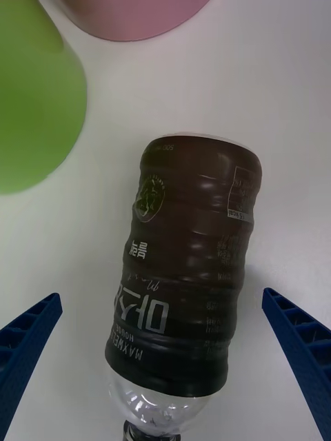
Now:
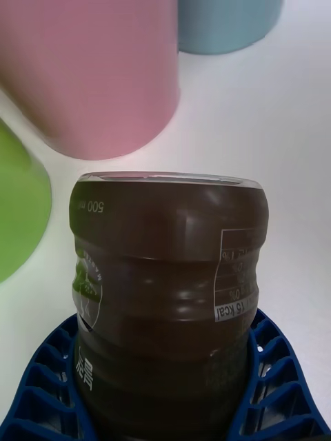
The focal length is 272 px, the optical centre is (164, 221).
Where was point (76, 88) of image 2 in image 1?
out of view
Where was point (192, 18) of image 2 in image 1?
out of view
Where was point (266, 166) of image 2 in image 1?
out of view
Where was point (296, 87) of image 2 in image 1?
out of view
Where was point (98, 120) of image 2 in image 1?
out of view
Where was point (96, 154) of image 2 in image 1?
[133, 31]
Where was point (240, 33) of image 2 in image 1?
out of view
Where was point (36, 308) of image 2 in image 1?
[80, 203]
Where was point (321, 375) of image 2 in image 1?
out of view
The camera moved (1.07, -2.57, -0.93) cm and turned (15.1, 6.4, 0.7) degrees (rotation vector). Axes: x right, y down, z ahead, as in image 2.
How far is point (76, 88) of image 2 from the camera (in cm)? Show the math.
Same point in image 1: out of view, so can't triangulate
Estimated depth ≈ 16.8 cm
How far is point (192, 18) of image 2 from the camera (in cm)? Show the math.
Same point in image 1: out of view, so can't triangulate
Estimated depth ≈ 24.6 cm
